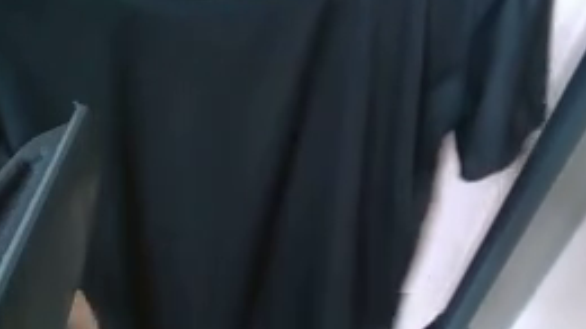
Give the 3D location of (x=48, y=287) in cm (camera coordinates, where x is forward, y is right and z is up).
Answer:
(12.3, -4.1, -2.0)

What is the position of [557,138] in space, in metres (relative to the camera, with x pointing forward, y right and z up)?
(0.372, 0.137, 0.013)

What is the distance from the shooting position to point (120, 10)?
1.698ft

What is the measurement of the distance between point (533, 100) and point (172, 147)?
0.290 metres

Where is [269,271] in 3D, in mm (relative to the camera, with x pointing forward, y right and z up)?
(711, -22, -104)

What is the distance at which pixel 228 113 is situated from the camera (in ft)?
1.890

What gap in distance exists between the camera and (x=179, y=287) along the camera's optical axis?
2.299ft

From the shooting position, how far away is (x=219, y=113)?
576 millimetres

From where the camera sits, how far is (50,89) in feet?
1.825

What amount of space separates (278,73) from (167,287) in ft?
0.858

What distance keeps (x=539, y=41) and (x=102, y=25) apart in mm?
318

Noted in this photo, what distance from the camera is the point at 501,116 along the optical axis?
0.571 meters

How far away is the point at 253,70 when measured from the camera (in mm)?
551

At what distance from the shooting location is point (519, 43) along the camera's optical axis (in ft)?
1.745

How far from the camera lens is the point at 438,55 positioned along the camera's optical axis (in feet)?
1.817
